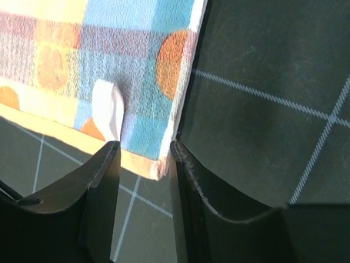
i need the depth for the white tag seen at x=106, y=109
1: 13.6 centimetres
2: 21.6 centimetres
2
Are the camera and the surface at x=36, y=42 separated by more than 10 centimetres?
1: Yes
2: No
1
Looking at this photo, what's the depth of the surface at x=145, y=85?
1: 78.4 centimetres
2: 21.1 centimetres
3: 40.7 centimetres
2
